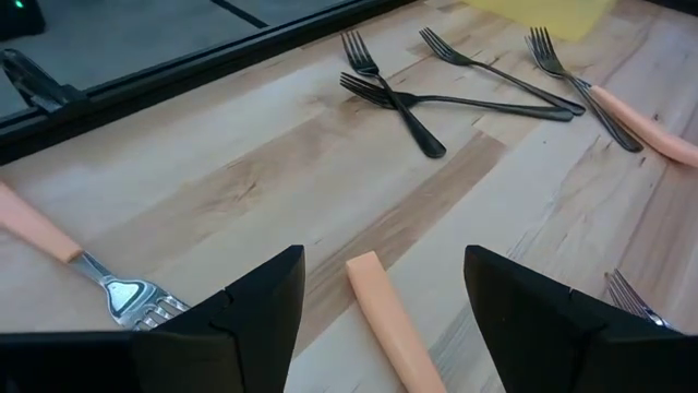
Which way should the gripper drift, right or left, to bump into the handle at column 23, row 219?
left
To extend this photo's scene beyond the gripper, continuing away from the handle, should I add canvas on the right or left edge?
right
